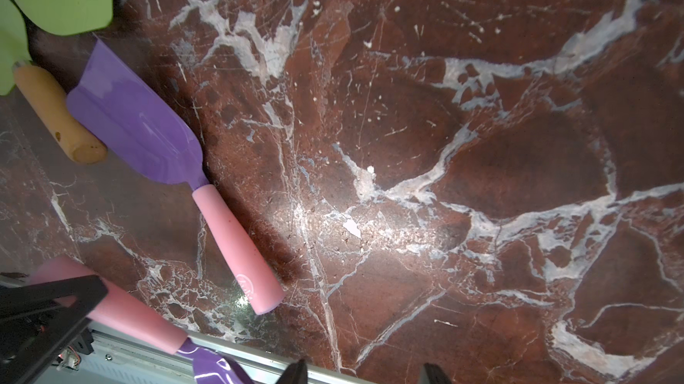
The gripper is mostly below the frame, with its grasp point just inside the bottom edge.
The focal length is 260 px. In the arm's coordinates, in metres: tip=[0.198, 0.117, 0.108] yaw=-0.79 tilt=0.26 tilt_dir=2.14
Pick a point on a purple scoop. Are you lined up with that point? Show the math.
Purple scoop: at (114, 103)
Going straight down, the gripper lands at: (400, 242)
Error right in the picture ≈ -0.205 m
Error up in the picture ≈ 0.085 m
Picture right, in the arm's axes = (cos(yaw), sin(yaw)) = (cos(-0.79), sin(-0.79)) = (0.704, -0.710)
Picture up, in the arm's axes = (-sin(yaw), cos(yaw)) = (0.710, 0.704)
Move = error right * picture right + error up * picture up = -0.205 * (0.704, -0.710) + 0.085 * (0.710, 0.704) = (-0.084, 0.205) m
New position = tip + move = (0.198, 0.117) + (-0.084, 0.205) = (0.114, 0.322) m
Distance to move = sqrt((-0.084)^2 + 0.205^2) = 0.222 m
Lined up (within 0.02 m)? 0.222 >= 0.02, so no
